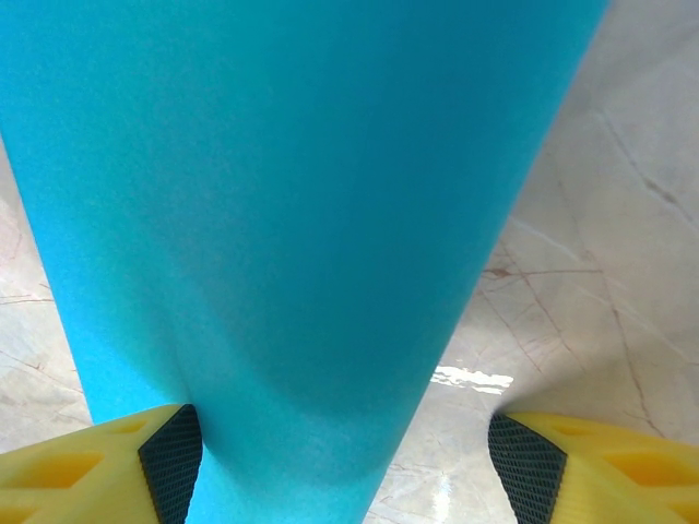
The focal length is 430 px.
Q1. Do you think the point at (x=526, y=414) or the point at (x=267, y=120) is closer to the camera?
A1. The point at (x=267, y=120).

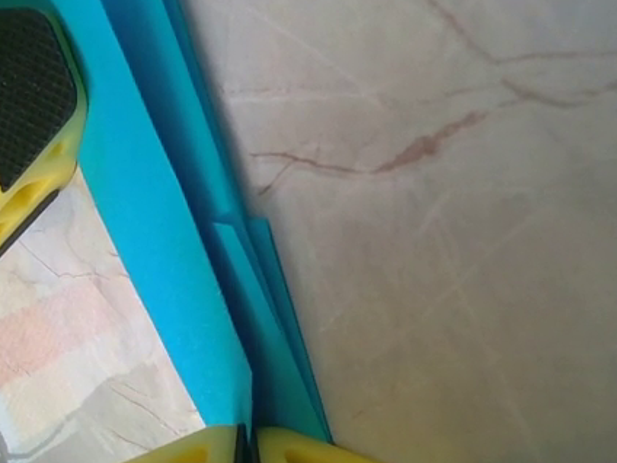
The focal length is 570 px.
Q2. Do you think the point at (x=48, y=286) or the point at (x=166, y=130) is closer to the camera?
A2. The point at (x=166, y=130).

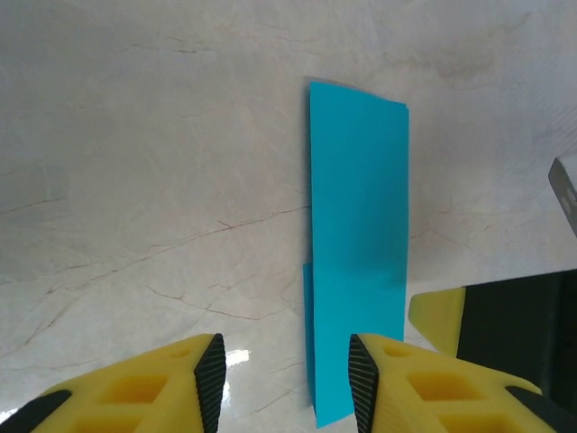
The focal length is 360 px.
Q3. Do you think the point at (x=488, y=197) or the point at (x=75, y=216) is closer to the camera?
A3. The point at (x=75, y=216).

